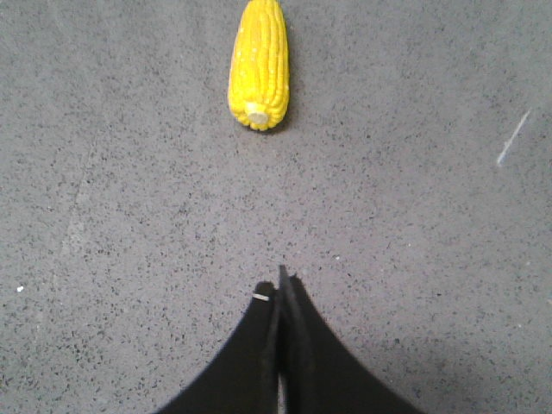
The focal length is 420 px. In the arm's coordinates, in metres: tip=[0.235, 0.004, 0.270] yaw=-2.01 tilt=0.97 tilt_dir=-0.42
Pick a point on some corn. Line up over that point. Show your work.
Corn: pixel (260, 68)
Where the gripper would land: (292, 413)
Error right in the picture ≈ -0.018 m
Error up in the picture ≈ 0.248 m
Picture right, in the arm's axes = (cos(yaw), sin(yaw)) = (cos(-2.01), sin(-2.01)) = (-0.425, -0.905)
Picture up, in the arm's axes = (-sin(yaw), cos(yaw)) = (0.905, -0.425)
Move = error right * picture right + error up * picture up = -0.018 * (-0.425, -0.905) + 0.248 * (0.905, -0.425) = (0.232, -0.089) m
New position = tip + move = (0.235, 0.004) + (0.232, -0.089) = (0.467, -0.085) m
Distance to move = sqrt(0.232^2 + (-0.089)^2) = 0.248 m
Already lined up (within 0.02 m)? 0.248 >= 0.02, so no
